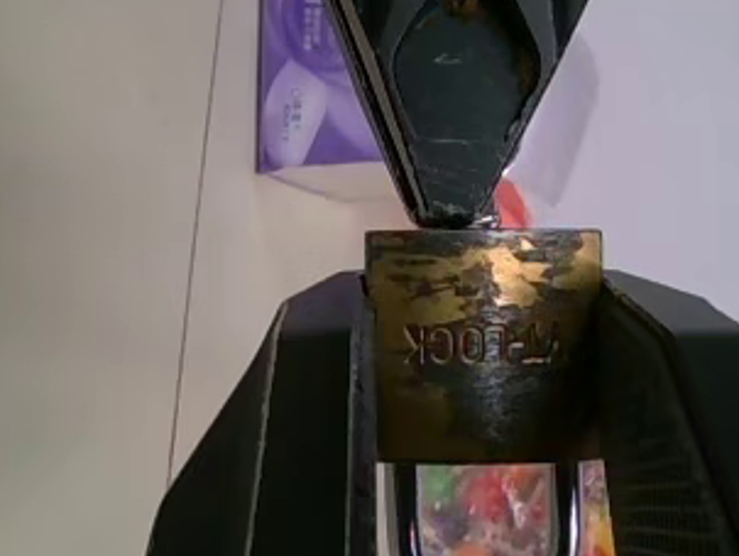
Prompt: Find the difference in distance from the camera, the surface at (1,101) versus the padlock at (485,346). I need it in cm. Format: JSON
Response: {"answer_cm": 13.3}

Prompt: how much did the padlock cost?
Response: I can't tell the padlock's price from a photo.

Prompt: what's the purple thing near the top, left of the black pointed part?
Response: A purple and white box

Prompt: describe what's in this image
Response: A worn brass-coloured padlock sits between black gripper parts, with a purple box on a pale surface behind and colourful items visible through the shackle.

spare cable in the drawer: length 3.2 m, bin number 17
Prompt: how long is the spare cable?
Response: The spare cable is 3.2 m long.

